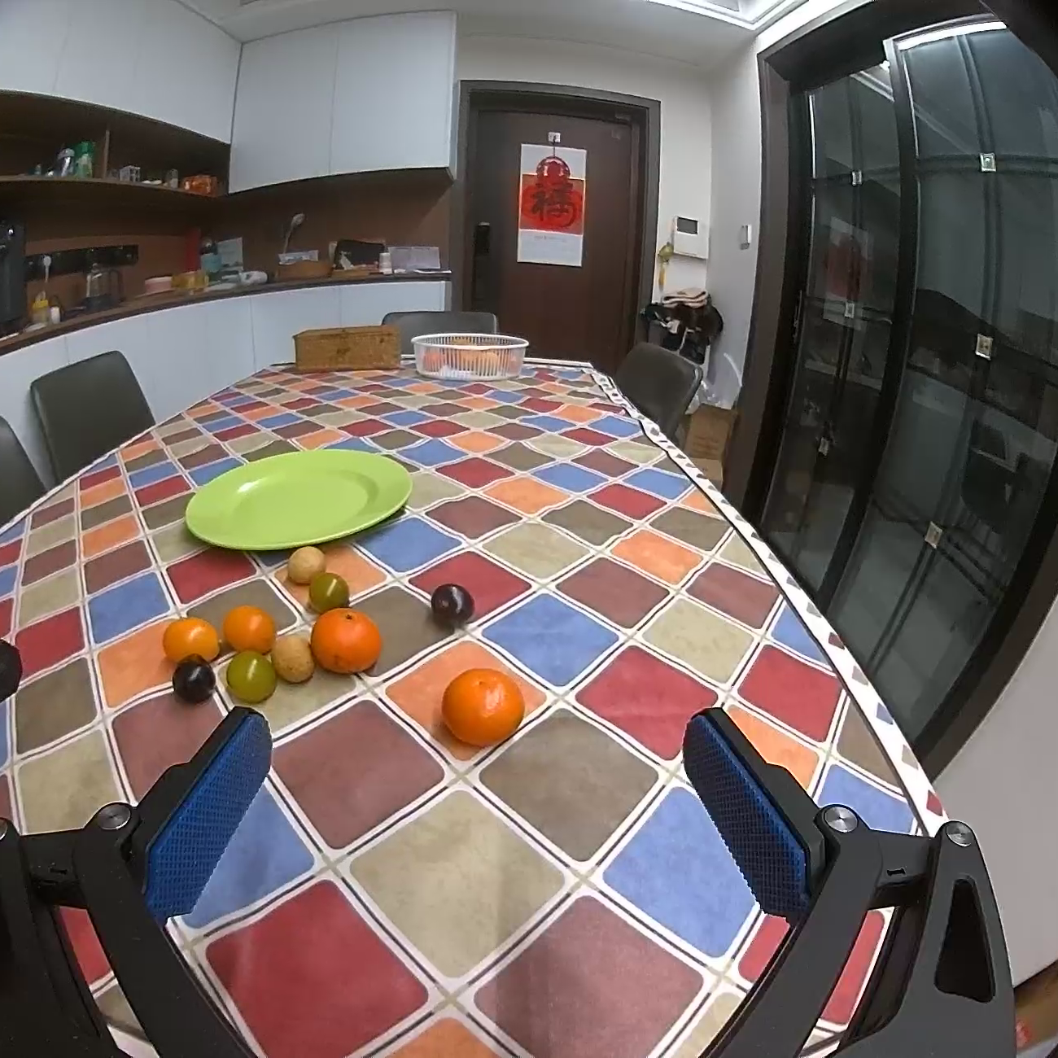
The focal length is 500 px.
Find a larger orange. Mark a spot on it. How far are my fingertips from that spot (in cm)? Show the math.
Where the fingertips would meet: at (482, 699), depth ≈ 12.9 cm
Larger orange: at (481, 703), depth ≈ 22.7 cm
Ahead = object depth − fingertip depth = 22.7 − 12.9 = 9.8 cm
Right of the fingertips ≈ 0.0 cm
Down from the fingertips ≈ 3.0 cm
Total distance = √(ahead² + right² + down²) = √(9.8² + 0.0² + 3.0²) = 10.2 cm
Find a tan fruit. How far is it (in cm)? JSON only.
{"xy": [291, 655], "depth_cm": 25.9}
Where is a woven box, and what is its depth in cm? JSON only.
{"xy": [337, 347], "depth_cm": 106.7}
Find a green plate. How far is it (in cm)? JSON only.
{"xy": [287, 501], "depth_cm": 46.0}
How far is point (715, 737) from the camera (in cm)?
9.1
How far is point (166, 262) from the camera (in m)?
1.68
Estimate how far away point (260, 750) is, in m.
0.10
